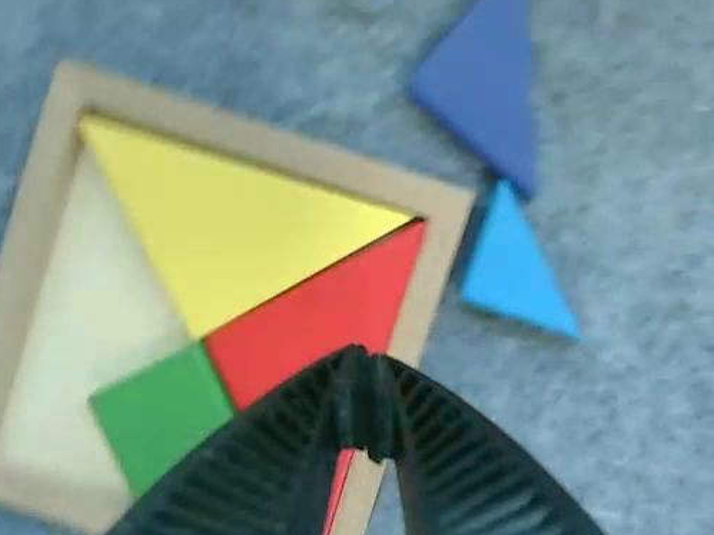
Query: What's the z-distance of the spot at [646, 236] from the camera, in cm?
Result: 17.4
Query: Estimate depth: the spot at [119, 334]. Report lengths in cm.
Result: 19.2
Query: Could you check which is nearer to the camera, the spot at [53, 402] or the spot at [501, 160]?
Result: spot at [501, 160]
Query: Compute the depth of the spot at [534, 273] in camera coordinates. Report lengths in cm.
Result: 17.0
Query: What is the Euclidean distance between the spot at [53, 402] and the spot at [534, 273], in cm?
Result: 14.2
